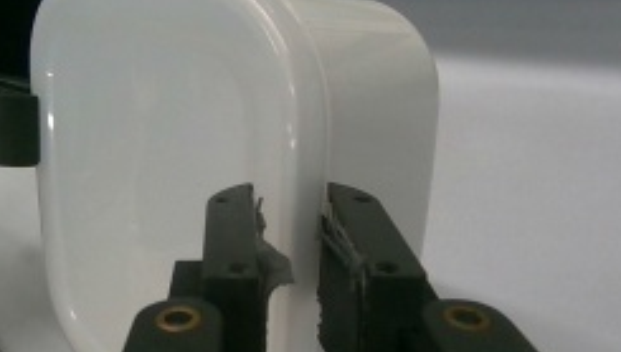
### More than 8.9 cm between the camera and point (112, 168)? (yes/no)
Yes.

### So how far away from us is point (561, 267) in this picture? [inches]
8.0 in or so.

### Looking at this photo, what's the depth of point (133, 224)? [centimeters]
The camera is 15.4 cm from point (133, 224).

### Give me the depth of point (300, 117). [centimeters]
I'd say 9.4 cm.

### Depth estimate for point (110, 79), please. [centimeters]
Point (110, 79) sits about 14.5 cm away.

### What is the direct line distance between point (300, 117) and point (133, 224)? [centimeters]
They're about 8.1 cm apart.

